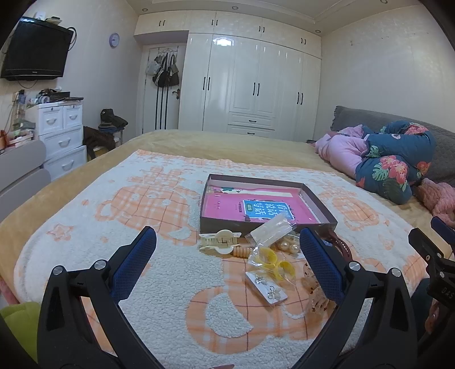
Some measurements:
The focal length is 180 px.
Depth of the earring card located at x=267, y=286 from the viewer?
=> 0.205 metres
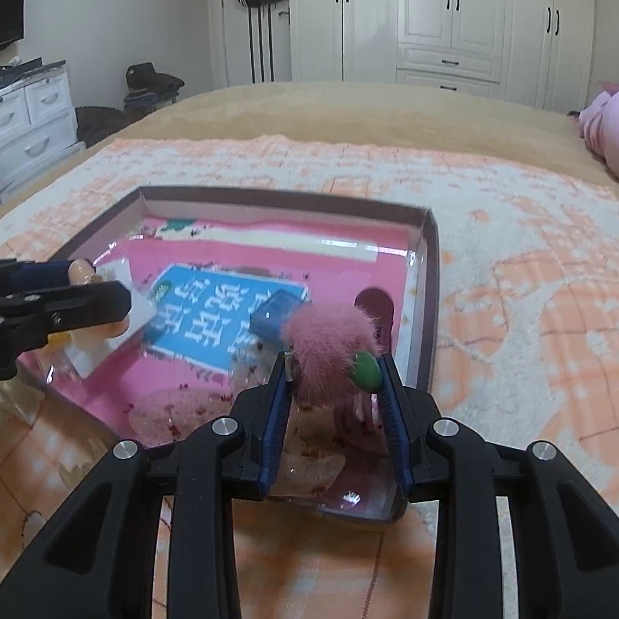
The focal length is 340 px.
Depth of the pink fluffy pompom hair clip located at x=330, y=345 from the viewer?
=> 0.100 metres
